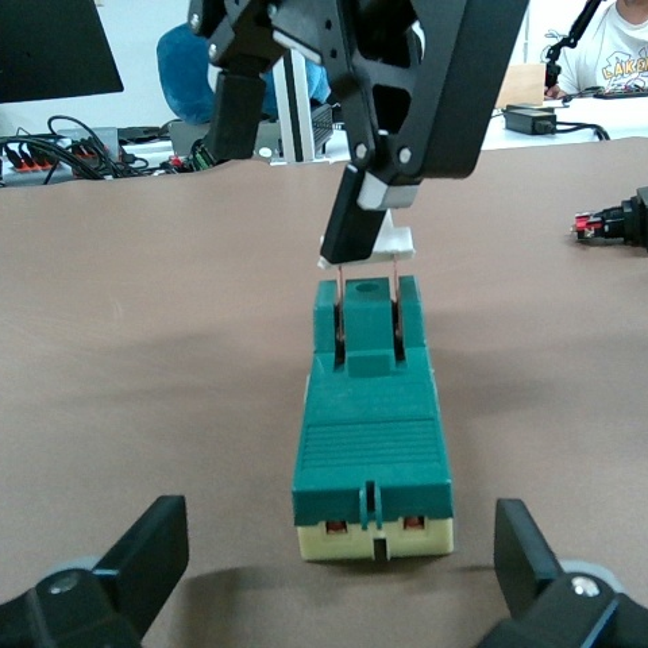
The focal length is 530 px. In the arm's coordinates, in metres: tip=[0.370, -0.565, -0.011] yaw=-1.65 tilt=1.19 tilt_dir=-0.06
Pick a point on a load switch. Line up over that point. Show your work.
Load switch: pixel (371, 431)
Spot straight below the gripper: (341, 527)
Offset right in the picture ~ 0.012 m
Offset up in the picture ~ 0.006 m
Picture right, in the arm's axes = (cos(yaw), sin(yaw)) = (cos(-1.65), sin(-1.65)) = (-0.079, -0.997)
Picture up, in the arm's axes = (-sin(yaw), cos(yaw)) = (0.997, -0.079)
Move = offset right * picture right + offset up * picture up = 0.012 * (-0.079, -0.997) + 0.006 * (0.997, -0.079) = (0.005, -0.012) m
New position = tip + move = (0.370, -0.565) + (0.005, -0.012) = (0.375, -0.577) m
Length of the move = sqrt(0.005**2 + (-0.012)**2) = 0.013 m
Lined up already (within 0.02 m)? 0.013 < 0.02, so yes
